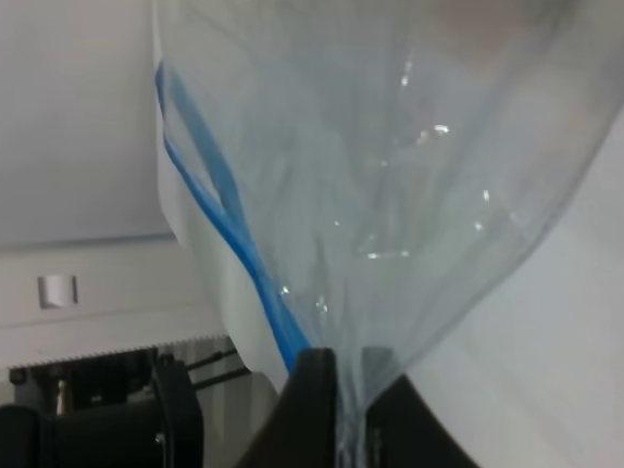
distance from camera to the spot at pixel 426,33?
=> 10.0 inches.
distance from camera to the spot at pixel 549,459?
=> 3.2 inches.
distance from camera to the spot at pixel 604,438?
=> 7.0 inches.
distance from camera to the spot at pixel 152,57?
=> 32.9 inches.
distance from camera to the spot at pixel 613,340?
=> 6.9 inches.
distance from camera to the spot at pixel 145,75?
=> 33.5 inches.
